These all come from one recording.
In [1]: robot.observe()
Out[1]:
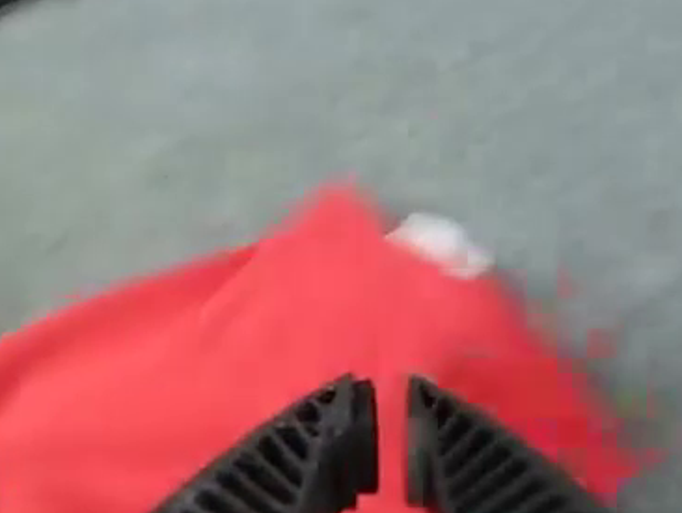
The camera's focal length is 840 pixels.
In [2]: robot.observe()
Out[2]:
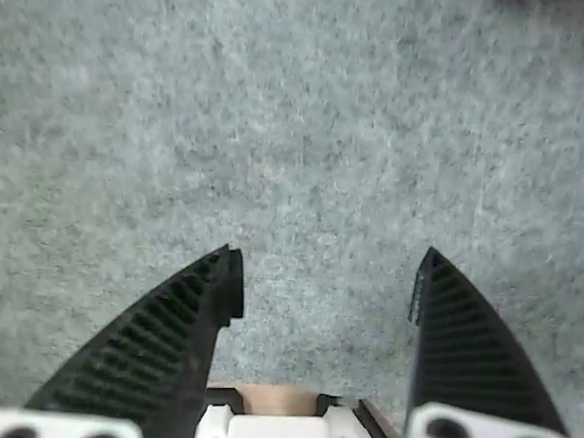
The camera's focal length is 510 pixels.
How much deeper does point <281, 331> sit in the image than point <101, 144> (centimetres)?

3.1

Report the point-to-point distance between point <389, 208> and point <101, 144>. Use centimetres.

11.0

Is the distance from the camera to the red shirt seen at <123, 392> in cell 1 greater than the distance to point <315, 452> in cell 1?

yes

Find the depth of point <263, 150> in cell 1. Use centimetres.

34.9

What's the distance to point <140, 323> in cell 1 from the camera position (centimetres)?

28.3

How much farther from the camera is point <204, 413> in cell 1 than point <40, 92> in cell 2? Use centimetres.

7.9

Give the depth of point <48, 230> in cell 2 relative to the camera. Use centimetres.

20.5

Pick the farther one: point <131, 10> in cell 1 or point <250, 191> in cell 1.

point <131, 10> in cell 1

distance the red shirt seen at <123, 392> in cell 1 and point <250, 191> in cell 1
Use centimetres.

10.2

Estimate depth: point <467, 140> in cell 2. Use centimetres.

18.3

